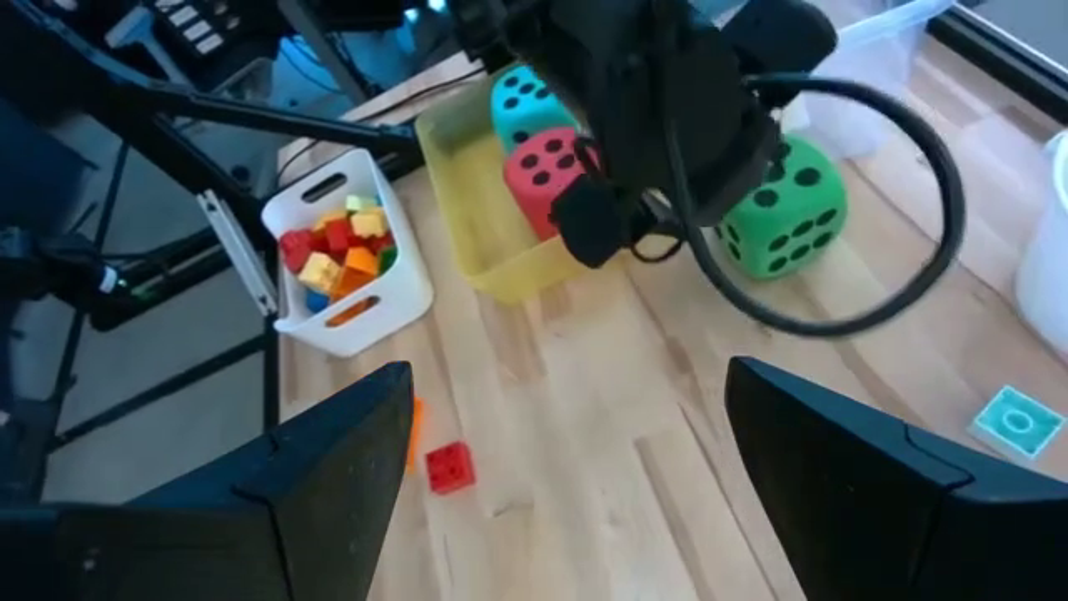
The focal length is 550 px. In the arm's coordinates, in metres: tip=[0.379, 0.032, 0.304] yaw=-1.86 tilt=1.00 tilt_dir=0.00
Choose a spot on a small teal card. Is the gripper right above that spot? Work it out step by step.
Small teal card: pixel (1010, 416)
Spot straight below the gripper: (739, 571)
Error right in the picture ≈ 0.171 m
Error up in the picture ≈ 0.074 m
Picture right, in the arm's axes = (cos(yaw), sin(yaw)) = (cos(-1.86), sin(-1.86)) = (-0.285, -0.958)
Picture up, in the arm's axes = (-sin(yaw), cos(yaw)) = (0.958, -0.285)
Move = error right × picture right + error up × picture up = 0.171 × (-0.285, -0.958) + 0.074 × (0.958, -0.285) = (0.022, -0.185) m
New position = tip + move = (0.379, 0.032) + (0.022, -0.185) = (0.401, -0.153) m
Length of the move = √(0.022² + (-0.185)²) = 0.186 m
Lined up (within 0.02 m)? 0.186 ≥ 0.02, so no
